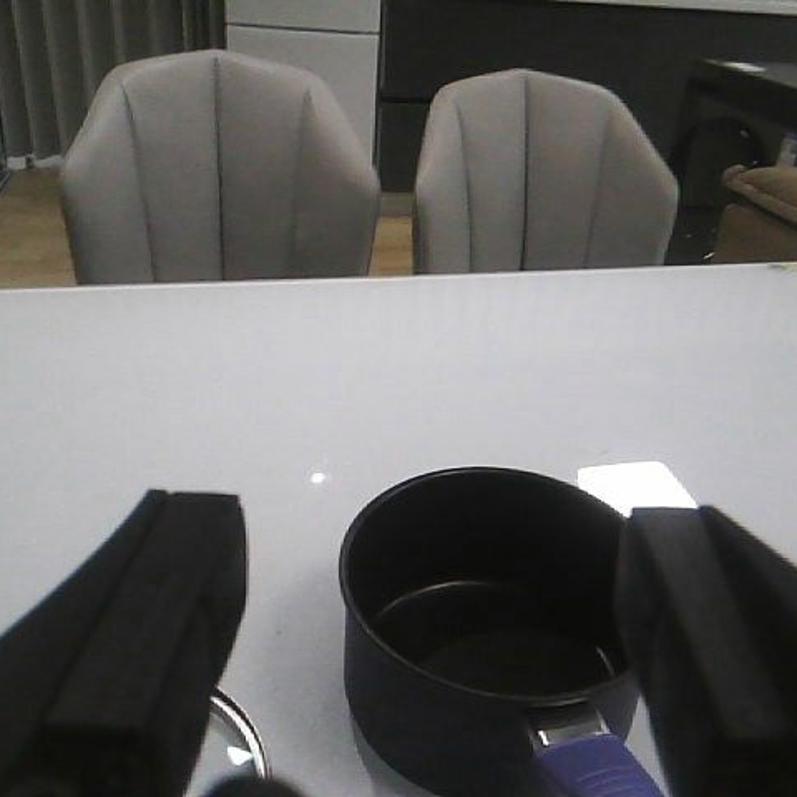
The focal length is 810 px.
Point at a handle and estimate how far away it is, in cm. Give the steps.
Location: (595, 764)
Edge pixels: (540, 764), (640, 764)
Apparent size = 640 - 540 = 100 px
Actual size ≈ 3.9 cm
Distance from the camera = focal length · actual size / apparent size = 810 · 3.9 / 100 = 31.6 cm
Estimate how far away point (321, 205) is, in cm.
132.7
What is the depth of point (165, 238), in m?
1.319
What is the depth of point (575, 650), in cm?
47.0
